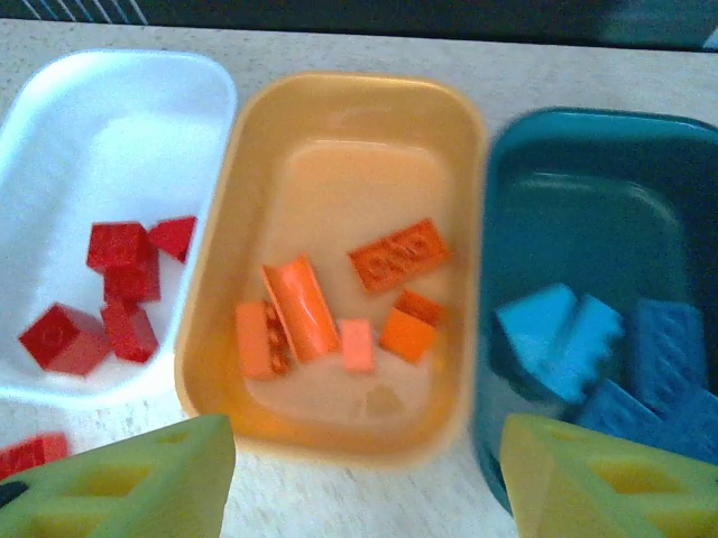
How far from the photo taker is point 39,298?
0.327 meters

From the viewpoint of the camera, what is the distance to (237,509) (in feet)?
0.901

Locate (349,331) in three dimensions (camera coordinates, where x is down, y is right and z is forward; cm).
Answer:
(3.5, -0.7, 27.0)

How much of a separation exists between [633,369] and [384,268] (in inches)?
6.66

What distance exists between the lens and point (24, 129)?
0.312m

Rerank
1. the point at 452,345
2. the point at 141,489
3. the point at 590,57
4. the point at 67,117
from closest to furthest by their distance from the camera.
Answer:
the point at 141,489 < the point at 452,345 < the point at 67,117 < the point at 590,57

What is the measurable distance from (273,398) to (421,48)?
0.313m

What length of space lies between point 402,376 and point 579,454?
22.3 cm

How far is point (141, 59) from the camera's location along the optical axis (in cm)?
31.4

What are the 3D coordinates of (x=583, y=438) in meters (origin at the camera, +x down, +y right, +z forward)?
(0.029, 0.039, 0.076)

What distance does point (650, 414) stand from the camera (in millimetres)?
250

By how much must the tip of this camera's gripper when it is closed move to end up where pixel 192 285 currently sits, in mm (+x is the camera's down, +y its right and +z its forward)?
(-28, -98, 160)

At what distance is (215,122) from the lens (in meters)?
0.351

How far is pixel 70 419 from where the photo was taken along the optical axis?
29.9 cm

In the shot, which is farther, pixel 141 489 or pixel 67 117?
pixel 67 117

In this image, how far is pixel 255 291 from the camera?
311 millimetres

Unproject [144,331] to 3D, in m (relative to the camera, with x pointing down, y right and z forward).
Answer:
(0.039, -0.147, 0.296)

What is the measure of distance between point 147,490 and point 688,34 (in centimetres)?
47.5

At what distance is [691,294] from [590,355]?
0.099 metres

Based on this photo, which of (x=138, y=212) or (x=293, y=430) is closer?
(x=293, y=430)

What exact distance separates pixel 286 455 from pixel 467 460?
0.395ft

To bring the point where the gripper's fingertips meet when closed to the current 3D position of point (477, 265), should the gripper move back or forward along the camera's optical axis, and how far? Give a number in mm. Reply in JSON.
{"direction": "forward", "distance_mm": 151}

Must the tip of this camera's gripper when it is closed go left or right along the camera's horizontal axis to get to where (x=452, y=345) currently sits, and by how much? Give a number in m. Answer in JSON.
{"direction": "right", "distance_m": 0.055}

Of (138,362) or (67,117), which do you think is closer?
(138,362)

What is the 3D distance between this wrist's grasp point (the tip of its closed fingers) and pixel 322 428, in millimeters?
201

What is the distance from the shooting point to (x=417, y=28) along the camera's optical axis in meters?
0.382

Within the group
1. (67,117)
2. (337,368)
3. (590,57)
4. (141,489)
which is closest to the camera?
(141,489)
